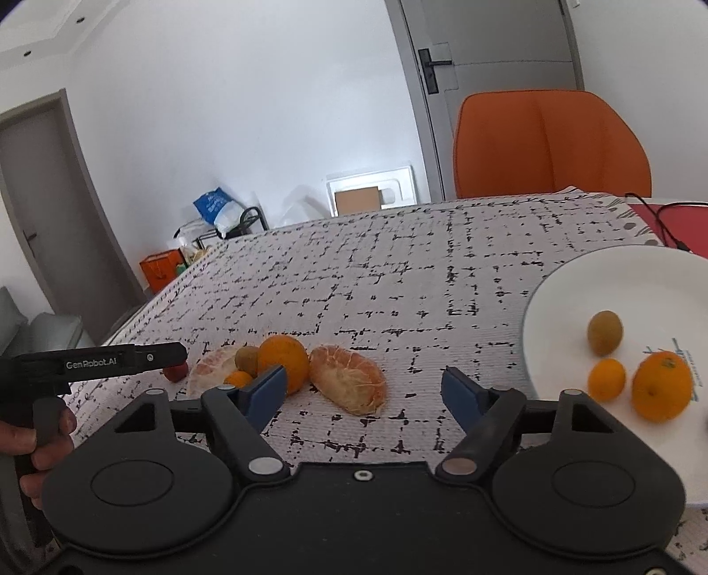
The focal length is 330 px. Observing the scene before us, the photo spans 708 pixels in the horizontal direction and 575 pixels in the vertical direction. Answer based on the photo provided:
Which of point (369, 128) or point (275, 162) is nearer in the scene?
point (369, 128)

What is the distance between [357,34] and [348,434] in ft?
5.582

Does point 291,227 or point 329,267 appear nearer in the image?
point 329,267

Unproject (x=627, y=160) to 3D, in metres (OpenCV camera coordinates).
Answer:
(0.568, -0.284, 0.501)

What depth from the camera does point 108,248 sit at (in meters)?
2.092

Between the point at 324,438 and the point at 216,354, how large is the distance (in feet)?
0.421

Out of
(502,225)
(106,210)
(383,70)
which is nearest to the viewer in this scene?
(502,225)

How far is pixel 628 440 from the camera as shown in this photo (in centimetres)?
5.2

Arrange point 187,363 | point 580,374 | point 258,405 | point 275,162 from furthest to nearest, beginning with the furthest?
point 275,162 > point 187,363 > point 580,374 > point 258,405

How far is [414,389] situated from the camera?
0.658 ft

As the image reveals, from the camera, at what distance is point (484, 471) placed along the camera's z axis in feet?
0.178

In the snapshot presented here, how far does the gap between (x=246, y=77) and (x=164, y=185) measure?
3.264 ft

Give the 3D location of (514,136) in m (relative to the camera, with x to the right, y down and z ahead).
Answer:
(0.317, -0.329, 0.590)

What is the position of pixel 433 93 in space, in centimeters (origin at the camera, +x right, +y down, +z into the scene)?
(33.2, -94.1, 134.3)

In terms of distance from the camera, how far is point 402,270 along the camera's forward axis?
0.319 metres

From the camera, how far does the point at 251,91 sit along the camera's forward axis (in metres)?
1.500

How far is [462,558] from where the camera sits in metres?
0.034

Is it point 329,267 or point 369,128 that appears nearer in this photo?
point 329,267

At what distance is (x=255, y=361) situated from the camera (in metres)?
0.233

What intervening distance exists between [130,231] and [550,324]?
9.757ft

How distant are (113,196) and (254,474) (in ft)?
9.870

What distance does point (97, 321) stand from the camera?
198.5cm

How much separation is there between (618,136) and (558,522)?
79.8cm
